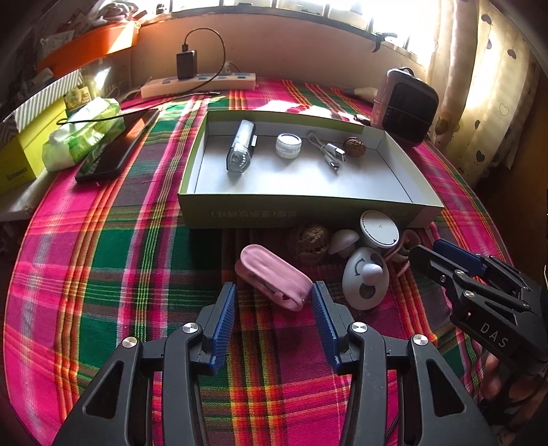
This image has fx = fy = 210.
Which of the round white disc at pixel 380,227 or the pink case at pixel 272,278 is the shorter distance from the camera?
pink case

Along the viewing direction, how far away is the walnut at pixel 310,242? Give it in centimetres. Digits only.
13.1

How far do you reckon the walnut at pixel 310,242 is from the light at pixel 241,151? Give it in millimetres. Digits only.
103

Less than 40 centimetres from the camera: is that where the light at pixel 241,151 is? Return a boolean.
True

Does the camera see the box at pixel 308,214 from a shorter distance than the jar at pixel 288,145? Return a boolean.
True

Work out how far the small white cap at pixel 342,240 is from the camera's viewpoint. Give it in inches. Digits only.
5.5

